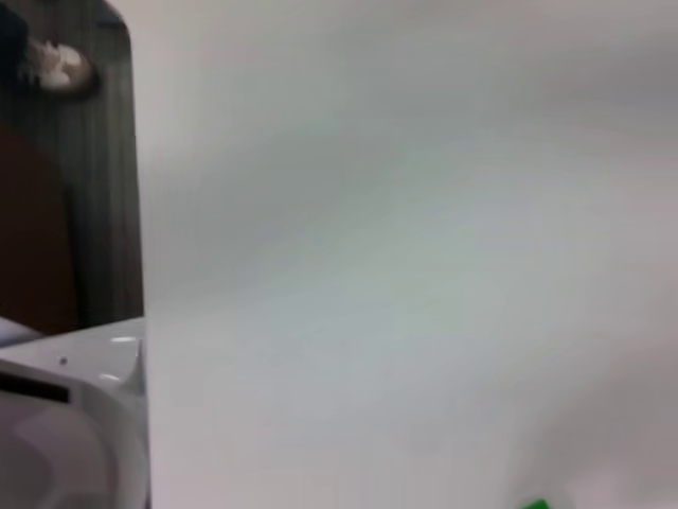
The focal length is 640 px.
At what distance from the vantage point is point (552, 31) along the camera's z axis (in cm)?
28.8

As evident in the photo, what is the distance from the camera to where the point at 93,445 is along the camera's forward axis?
63.8cm

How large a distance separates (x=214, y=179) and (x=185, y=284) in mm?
51

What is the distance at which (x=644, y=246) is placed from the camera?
0.247m

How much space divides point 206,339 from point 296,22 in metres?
0.162

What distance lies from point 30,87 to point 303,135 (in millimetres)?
1245

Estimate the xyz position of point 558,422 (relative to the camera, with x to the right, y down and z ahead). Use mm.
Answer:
(77, 59, 232)

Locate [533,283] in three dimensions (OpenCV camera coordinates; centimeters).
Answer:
(7.3, 1.0, 25.1)

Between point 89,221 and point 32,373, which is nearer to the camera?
point 32,373

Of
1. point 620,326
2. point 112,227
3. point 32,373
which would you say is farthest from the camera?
point 112,227

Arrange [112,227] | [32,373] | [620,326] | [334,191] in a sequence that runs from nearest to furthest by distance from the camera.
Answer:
[620,326], [334,191], [32,373], [112,227]

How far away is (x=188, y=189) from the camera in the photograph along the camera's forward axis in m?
0.300

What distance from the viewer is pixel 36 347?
843 mm

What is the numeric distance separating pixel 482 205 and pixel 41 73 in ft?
4.305

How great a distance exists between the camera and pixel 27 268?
0.971 m

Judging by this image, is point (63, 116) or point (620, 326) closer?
point (620, 326)

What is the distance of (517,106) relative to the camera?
0.279 m

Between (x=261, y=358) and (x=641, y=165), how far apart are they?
172 mm

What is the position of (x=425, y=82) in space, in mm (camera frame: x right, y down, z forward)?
(36, -80, 293)

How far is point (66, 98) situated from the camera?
1303 mm

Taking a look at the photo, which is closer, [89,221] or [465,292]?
[465,292]

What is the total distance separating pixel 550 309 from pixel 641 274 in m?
0.036

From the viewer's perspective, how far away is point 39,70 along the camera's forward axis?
1.334 metres
